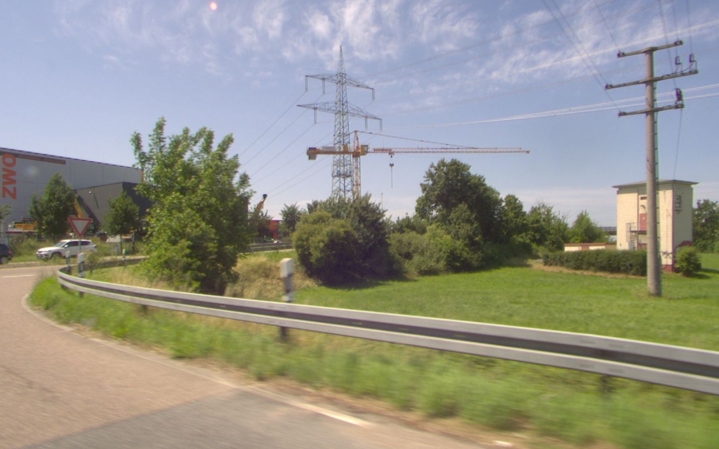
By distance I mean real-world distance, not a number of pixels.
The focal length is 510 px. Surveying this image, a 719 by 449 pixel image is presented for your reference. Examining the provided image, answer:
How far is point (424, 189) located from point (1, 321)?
211ft

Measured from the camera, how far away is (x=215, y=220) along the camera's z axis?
90.1 ft

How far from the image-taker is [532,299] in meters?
32.5

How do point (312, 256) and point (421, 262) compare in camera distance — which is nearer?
point (312, 256)

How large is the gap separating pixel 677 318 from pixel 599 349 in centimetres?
998

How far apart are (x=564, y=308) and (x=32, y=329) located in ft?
81.5

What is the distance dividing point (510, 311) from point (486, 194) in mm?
50529

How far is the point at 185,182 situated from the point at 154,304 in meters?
16.4

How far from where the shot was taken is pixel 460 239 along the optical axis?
6647cm

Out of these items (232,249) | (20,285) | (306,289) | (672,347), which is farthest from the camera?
(306,289)

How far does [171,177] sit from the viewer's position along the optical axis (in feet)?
85.2

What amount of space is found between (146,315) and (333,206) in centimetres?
3823

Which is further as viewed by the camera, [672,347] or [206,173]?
[206,173]

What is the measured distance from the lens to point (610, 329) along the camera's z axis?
62.8 ft

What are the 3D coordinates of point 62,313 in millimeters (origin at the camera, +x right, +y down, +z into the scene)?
(-6280, 1803, 10439)

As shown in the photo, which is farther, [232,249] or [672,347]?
[232,249]

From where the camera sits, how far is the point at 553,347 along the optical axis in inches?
624

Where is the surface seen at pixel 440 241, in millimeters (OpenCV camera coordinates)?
(10021, 2054, 63342)

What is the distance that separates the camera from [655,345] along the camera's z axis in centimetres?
1595

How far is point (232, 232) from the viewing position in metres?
25.6

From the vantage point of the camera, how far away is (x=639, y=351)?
1511 centimetres

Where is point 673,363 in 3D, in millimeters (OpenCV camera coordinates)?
(8492, 3618, 13842)

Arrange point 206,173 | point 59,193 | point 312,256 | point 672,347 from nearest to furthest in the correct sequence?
point 672,347, point 206,173, point 312,256, point 59,193
